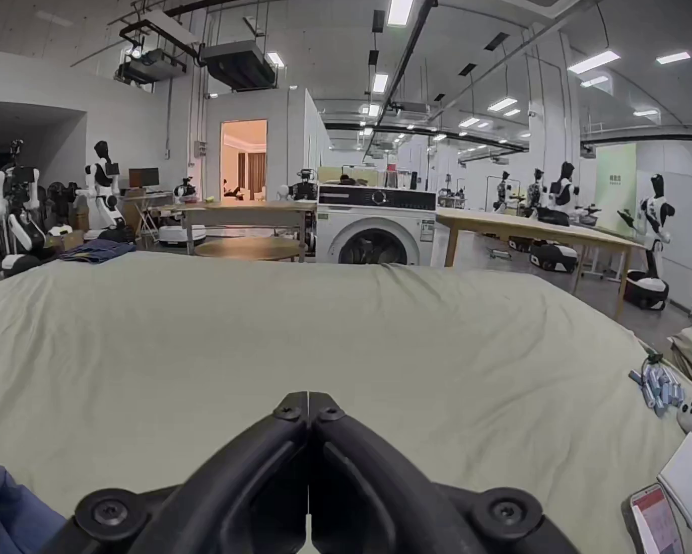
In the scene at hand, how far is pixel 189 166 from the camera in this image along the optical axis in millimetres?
5156

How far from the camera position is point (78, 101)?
2552 millimetres

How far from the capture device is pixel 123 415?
0.247m

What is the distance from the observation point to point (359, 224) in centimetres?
135.6

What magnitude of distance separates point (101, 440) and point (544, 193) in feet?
18.676

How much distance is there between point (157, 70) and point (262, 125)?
108.87 inches

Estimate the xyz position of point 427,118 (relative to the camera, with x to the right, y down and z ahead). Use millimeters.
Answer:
(2555, -4669, 7539)

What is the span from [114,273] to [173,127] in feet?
19.442

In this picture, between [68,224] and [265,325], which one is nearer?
[265,325]

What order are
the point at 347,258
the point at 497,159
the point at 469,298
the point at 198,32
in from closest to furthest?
the point at 469,298, the point at 347,258, the point at 198,32, the point at 497,159

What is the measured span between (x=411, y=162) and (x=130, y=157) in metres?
6.962

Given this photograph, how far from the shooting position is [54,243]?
5.972ft

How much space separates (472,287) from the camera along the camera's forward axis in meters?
0.804

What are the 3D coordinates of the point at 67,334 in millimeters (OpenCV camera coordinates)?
(-521, 117, 358)

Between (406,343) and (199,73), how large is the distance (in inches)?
276.86

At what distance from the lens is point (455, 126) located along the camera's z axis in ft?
24.804

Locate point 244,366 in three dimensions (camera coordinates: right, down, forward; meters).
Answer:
(-0.146, 0.133, 0.388)

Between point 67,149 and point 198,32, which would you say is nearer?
point 67,149

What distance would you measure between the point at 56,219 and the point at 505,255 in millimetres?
6986

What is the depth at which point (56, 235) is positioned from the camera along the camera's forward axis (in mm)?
1864

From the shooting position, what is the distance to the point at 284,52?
21.780 feet

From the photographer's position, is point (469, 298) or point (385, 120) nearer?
point (469, 298)

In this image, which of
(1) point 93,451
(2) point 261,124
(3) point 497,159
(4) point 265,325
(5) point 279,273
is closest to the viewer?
(1) point 93,451
